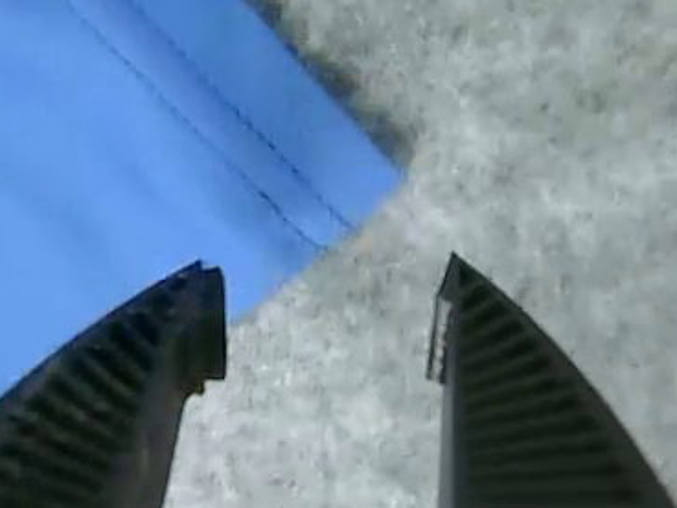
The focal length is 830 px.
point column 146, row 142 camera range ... 0.135 m
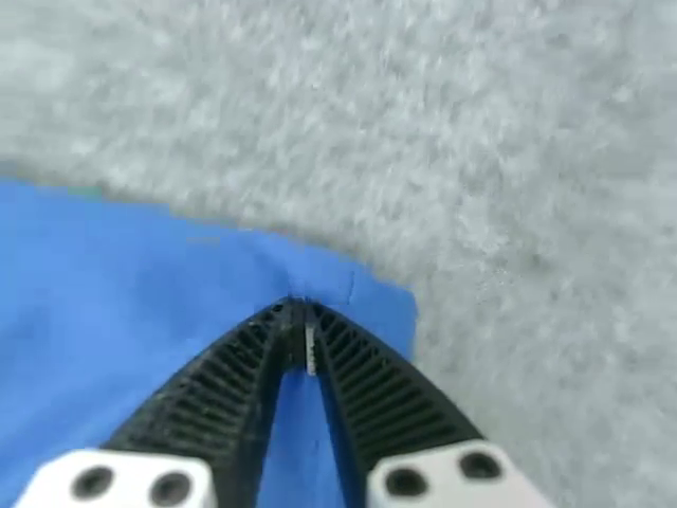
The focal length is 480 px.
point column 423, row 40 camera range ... 0.156 m
